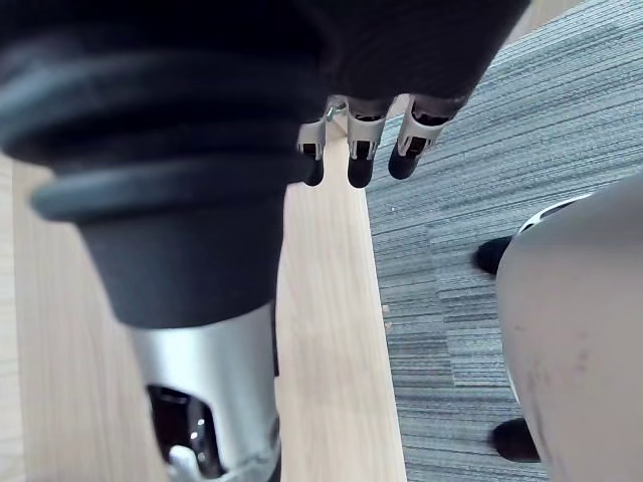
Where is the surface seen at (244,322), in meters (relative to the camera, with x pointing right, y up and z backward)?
(-0.014, -0.014, -0.064)

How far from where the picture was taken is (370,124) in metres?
0.140

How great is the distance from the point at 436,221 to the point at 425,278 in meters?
0.116

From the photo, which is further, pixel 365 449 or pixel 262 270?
pixel 365 449

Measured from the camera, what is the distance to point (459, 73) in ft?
0.246

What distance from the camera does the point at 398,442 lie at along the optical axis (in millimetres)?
548

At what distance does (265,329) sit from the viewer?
69 mm

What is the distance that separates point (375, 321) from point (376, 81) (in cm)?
55.1

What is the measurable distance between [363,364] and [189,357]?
1.878 feet

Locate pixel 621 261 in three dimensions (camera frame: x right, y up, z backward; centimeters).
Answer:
(13.1, -0.3, -12.6)

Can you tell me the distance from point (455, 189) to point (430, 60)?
0.583 meters

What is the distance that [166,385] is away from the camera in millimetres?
61

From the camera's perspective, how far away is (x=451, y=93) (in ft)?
0.278

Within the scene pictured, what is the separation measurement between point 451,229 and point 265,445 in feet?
1.961

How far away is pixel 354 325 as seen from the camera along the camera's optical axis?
0.600 m

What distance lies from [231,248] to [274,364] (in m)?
0.033

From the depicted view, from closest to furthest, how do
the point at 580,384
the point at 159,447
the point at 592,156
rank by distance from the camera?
1. the point at 159,447
2. the point at 580,384
3. the point at 592,156

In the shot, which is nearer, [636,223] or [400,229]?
[636,223]

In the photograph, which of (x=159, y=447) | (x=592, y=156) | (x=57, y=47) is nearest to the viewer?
(x=57, y=47)

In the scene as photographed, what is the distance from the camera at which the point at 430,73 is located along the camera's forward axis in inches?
2.89

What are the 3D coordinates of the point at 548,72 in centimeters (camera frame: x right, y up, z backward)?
(41.7, 32.2, -52.5)

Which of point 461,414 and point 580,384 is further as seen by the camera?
point 461,414

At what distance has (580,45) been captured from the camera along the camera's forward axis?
0.504 meters
